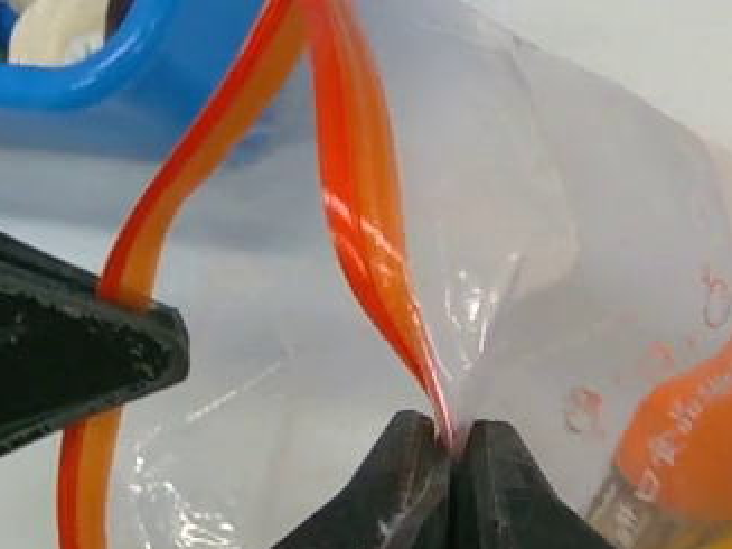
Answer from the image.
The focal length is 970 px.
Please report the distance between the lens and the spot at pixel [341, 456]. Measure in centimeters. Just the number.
40.4
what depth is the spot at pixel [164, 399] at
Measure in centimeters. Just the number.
44.8
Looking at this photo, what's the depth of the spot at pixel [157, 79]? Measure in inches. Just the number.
15.0
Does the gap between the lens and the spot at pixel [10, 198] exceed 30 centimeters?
yes
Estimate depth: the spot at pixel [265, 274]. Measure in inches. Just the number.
17.7
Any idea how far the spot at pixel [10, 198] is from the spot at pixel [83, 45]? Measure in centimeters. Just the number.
10.0
